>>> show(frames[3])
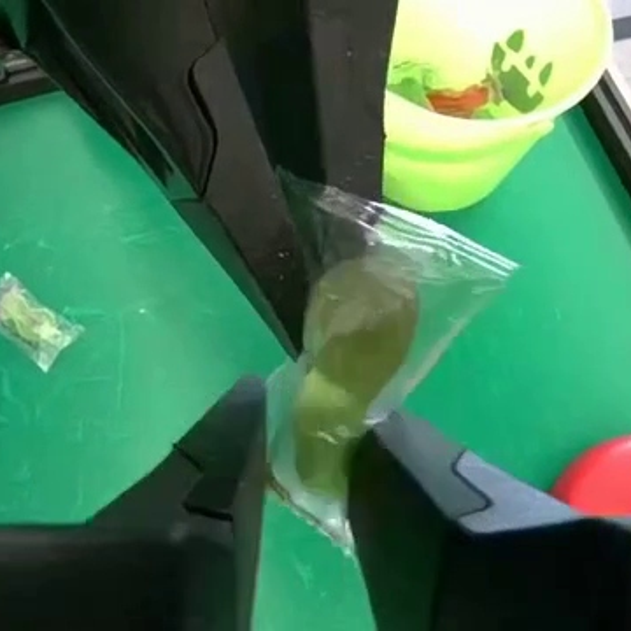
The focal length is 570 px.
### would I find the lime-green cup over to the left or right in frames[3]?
Right

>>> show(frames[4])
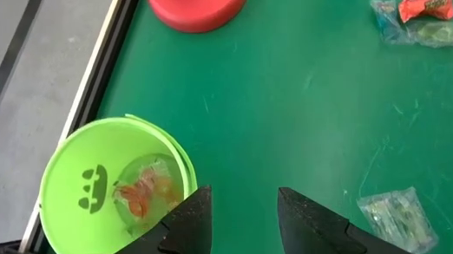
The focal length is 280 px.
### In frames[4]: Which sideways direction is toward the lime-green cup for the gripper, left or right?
Left

